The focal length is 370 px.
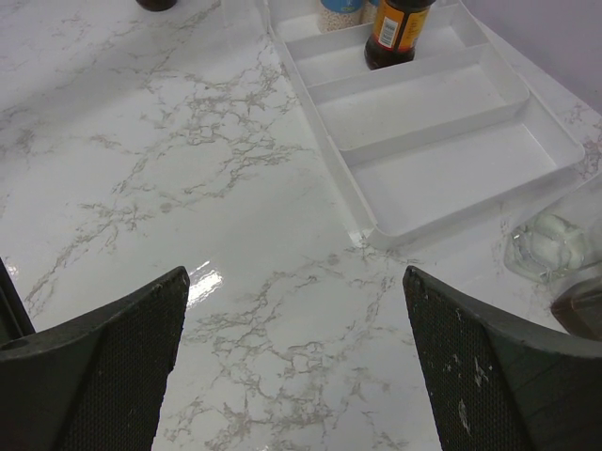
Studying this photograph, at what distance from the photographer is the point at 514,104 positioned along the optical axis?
44.6 centimetres

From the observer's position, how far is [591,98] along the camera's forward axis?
50.1 cm

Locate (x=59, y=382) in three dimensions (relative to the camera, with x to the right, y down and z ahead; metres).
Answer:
(-0.047, 0.031, 0.071)

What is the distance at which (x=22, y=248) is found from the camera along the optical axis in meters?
0.387

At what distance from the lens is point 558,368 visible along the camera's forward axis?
2.41 inches

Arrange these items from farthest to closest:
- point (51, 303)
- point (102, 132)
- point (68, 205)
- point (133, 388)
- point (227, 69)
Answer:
point (227, 69)
point (102, 132)
point (68, 205)
point (51, 303)
point (133, 388)

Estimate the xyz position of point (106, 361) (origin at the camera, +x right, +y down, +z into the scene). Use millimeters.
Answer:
(-46, 33, 88)

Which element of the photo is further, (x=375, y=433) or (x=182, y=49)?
(x=182, y=49)

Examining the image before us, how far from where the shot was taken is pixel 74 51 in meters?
0.497

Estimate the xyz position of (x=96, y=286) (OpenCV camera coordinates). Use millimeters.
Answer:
(-208, 61, 374)

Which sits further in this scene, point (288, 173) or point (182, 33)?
point (182, 33)

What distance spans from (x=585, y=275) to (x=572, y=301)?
6.6 centimetres

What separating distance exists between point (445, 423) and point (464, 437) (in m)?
0.012

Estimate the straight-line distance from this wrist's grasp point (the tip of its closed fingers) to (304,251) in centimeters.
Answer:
24.9

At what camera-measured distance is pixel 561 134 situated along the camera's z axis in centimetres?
43.4

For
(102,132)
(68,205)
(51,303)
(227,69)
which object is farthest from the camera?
(227,69)

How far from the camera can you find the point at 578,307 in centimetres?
35.2

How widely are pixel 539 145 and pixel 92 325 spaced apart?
530 mm

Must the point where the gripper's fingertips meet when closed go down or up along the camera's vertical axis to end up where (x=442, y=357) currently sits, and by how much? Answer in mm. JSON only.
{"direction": "down", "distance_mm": 19}

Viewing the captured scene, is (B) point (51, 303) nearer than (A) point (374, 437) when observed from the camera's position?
No

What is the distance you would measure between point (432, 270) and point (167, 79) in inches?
16.08

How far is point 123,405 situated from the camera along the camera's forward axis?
3.78 inches

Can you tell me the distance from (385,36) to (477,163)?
192 millimetres

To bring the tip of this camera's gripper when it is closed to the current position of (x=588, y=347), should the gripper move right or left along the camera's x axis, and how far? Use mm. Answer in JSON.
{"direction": "right", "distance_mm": 58}

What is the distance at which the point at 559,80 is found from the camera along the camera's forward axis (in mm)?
522

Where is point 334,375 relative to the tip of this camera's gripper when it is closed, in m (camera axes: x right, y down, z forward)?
(0.035, 0.121, 0.200)

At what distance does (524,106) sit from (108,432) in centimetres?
53.4
